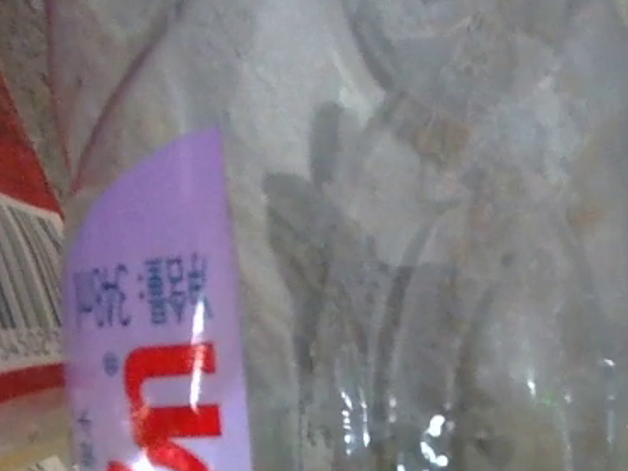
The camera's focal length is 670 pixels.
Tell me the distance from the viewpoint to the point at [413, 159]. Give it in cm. 9.6 cm.
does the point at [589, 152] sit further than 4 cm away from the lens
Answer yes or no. Yes.
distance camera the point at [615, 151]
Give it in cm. 9.5 cm.
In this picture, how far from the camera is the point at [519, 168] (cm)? 9.6 cm.
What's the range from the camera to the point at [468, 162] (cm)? 9.7 cm.
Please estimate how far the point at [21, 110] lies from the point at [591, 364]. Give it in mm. 90 mm.
